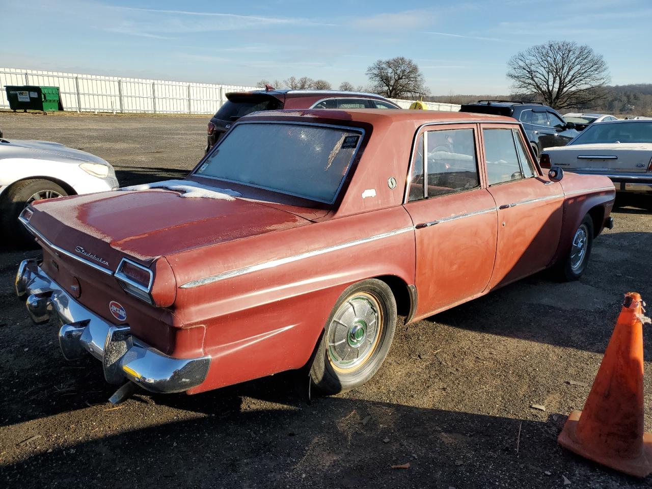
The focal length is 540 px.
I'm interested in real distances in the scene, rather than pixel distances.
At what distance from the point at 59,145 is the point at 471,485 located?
20.2 ft

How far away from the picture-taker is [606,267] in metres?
5.95

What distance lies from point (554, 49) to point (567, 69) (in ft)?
8.31

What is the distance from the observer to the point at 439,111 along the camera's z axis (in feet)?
13.2

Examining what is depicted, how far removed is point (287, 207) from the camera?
10.4 ft

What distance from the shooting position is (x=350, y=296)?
307 cm

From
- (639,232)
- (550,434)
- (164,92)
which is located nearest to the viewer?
(550,434)

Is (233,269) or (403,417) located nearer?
(233,269)

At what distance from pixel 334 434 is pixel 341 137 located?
1.79 meters

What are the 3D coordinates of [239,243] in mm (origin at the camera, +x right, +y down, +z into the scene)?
(-418, -4, 2584)

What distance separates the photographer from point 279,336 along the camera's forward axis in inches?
107

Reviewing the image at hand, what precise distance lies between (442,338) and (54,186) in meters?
4.31

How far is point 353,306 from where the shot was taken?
10.3 feet

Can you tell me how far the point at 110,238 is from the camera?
2662 mm

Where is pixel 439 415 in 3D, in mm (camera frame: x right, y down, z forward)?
(655, 984, 3088)

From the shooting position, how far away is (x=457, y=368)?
3.66 meters

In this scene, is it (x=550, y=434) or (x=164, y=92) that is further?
(x=164, y=92)

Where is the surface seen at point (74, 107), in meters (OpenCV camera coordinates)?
(-14.53, -7.90, 31.00)

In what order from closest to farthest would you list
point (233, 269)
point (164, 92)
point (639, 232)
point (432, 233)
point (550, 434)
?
point (233, 269), point (550, 434), point (432, 233), point (639, 232), point (164, 92)

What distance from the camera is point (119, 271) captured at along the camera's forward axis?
246 centimetres

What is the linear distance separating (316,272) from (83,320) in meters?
1.26

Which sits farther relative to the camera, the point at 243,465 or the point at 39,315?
the point at 39,315

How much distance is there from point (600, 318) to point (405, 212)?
230 cm
